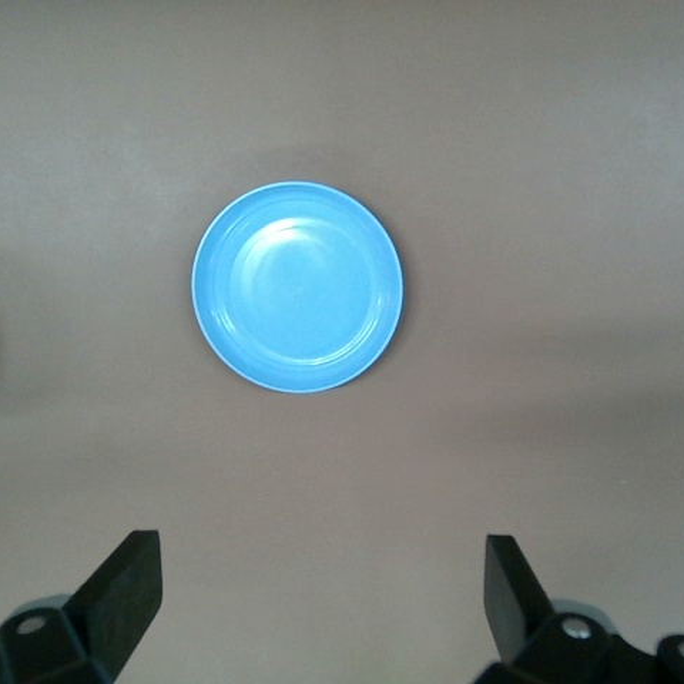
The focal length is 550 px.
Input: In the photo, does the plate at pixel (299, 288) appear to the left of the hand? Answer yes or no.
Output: Yes
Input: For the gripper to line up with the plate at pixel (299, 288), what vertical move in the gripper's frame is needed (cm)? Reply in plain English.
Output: You need 7.0 cm up.
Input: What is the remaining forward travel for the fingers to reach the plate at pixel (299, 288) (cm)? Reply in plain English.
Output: Looks like 38.3 cm.
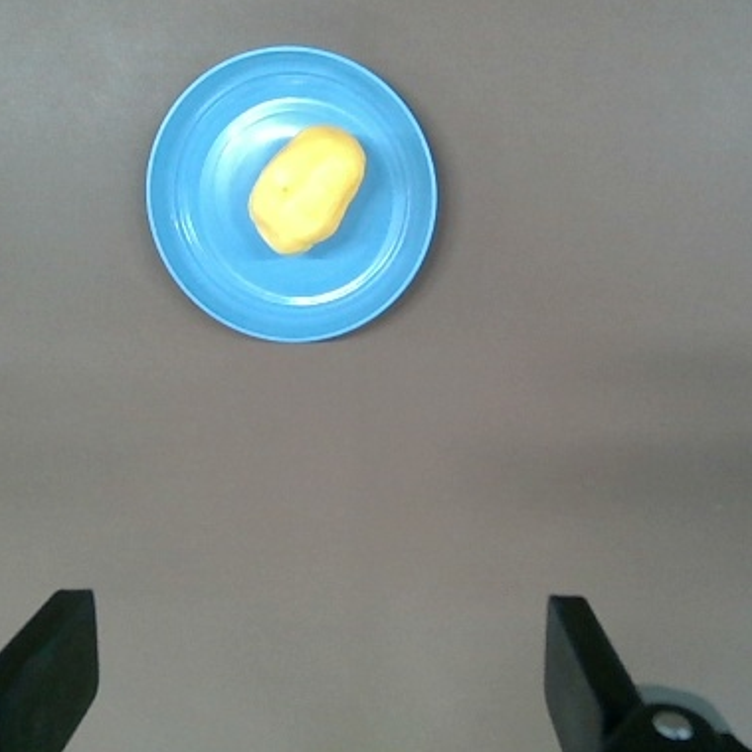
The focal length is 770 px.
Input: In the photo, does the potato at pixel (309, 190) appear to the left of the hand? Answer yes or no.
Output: Yes
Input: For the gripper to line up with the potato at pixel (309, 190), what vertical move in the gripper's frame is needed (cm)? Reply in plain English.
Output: You need 11.1 cm up.
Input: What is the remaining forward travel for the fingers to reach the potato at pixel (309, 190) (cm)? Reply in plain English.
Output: Looks like 34.2 cm.
